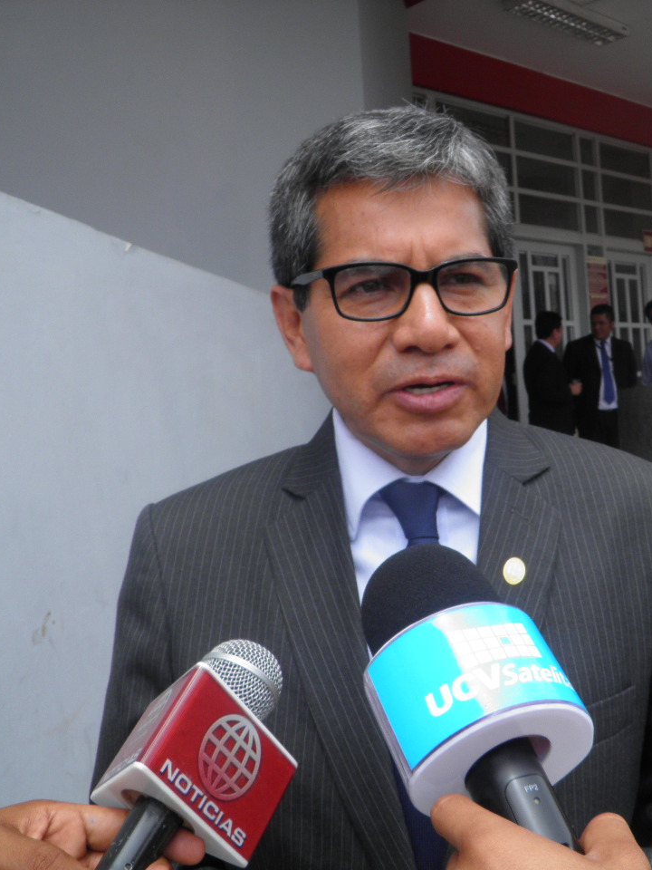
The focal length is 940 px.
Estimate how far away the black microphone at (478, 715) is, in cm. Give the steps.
Edge pixels: (440, 545), (552, 841)
Real span across the line of sight ≈ 17.3 cm
Apparent span = √((552 - 440)² + (841 - 545)²) = 316 px
Depth = focal length × real span / apparent span = 940 × 17.3 / 316 = 51.5 cm
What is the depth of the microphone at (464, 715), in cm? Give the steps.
Edge pixels: (435, 544), (551, 840)
Real span across the line of sight ≈ 17.4 cm
Apparent span = √((551 - 435)² + (840 - 544)²) = 318 px
Depth = focal length × real span / apparent span = 940 × 17.4 / 318 = 51.4 cm
